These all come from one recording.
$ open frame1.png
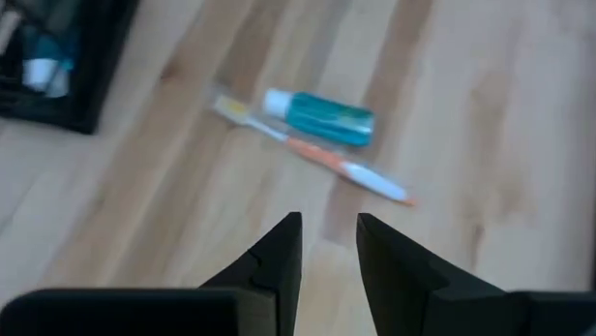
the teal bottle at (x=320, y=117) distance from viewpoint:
25.5 cm
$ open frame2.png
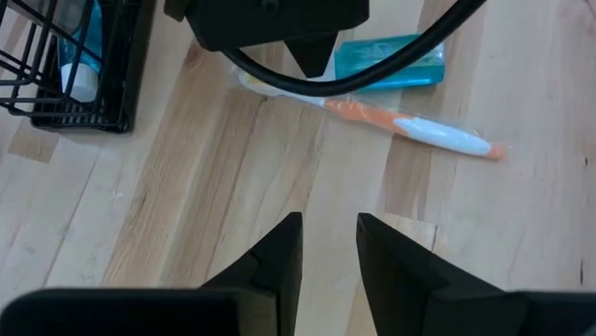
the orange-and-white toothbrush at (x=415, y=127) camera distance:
20.2 cm
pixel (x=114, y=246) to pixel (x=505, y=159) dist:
27.6 cm
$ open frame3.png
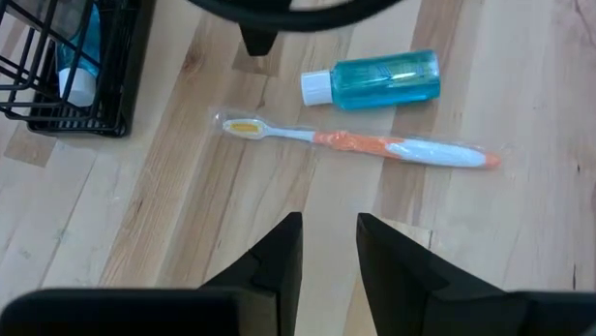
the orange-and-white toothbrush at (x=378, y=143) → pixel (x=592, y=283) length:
14.4 cm
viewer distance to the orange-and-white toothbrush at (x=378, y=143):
20.9 cm
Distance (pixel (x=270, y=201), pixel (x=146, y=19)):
19.4 cm
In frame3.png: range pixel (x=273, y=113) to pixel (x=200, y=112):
6.0 cm
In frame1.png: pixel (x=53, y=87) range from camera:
23.7 cm
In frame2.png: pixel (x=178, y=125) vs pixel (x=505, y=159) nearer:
pixel (x=505, y=159)
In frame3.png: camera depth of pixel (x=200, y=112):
24.5 cm
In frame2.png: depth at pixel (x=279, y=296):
6.1 cm
